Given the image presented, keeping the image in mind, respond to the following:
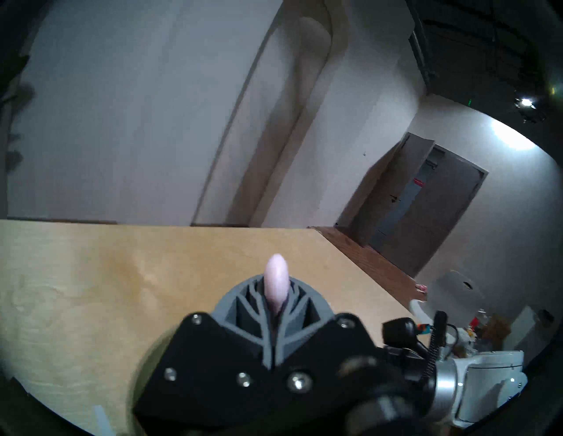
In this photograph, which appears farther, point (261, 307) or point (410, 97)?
point (410, 97)

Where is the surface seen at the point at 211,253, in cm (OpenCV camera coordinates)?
(-15.9, 8.2, 49.2)

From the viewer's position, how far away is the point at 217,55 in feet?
4.156

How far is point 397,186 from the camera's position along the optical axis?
3.830 m

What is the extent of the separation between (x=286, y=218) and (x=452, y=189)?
3.042 meters

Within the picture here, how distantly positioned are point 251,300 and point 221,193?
2.137 metres

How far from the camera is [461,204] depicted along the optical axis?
129.16 inches

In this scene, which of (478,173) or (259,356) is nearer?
(259,356)

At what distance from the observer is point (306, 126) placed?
2.153 metres

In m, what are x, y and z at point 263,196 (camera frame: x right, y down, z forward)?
(-0.196, -0.269, 2.503)

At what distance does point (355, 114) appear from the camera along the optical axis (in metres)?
2.428

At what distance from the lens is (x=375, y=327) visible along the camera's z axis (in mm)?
526

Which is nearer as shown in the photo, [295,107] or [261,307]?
[261,307]

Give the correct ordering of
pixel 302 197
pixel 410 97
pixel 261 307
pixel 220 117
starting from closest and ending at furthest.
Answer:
1. pixel 261 307
2. pixel 220 117
3. pixel 302 197
4. pixel 410 97

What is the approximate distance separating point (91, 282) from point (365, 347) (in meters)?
0.383

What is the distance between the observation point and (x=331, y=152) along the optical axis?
2.590m

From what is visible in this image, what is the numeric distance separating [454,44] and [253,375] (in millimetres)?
4435

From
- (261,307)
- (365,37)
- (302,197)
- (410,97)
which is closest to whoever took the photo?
(261,307)

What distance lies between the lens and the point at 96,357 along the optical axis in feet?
0.661

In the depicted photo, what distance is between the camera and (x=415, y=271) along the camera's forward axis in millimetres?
3764

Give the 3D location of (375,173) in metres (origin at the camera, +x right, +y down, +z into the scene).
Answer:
(1.789, -0.851, 3.907)

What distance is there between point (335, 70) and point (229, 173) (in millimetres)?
1449

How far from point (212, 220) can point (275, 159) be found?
95.7 centimetres
